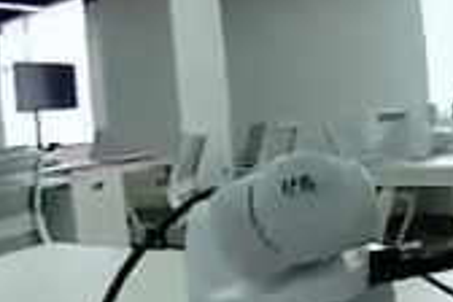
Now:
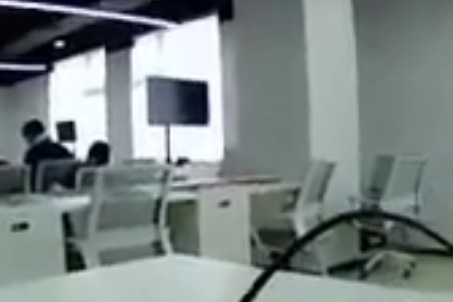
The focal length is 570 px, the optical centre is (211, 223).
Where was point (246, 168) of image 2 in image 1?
[118, 148]
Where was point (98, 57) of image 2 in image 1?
out of view
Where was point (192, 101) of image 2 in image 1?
[60, 84]
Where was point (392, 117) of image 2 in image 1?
[262, 86]
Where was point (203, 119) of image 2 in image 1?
[72, 102]
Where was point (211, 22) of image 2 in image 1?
[76, 4]
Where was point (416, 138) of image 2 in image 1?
[288, 106]
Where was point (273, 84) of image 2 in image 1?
[141, 62]
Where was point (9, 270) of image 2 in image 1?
out of view
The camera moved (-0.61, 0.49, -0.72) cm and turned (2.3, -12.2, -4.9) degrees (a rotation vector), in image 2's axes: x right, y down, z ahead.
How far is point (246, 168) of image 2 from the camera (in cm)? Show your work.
In image 1: (118, 148)
Lens distortion: small
With the camera's turn undone = (118, 148) rotated by (-2.3, 12.2, 4.9) degrees = (246, 170)
Disparity in y = 170 − 168 = 2 px, too small to triangulate
Depth by eye ≈ 449.3 cm
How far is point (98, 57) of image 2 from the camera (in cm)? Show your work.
In image 1: out of view, so can't triangulate
Depth by eye ≈ 584.5 cm
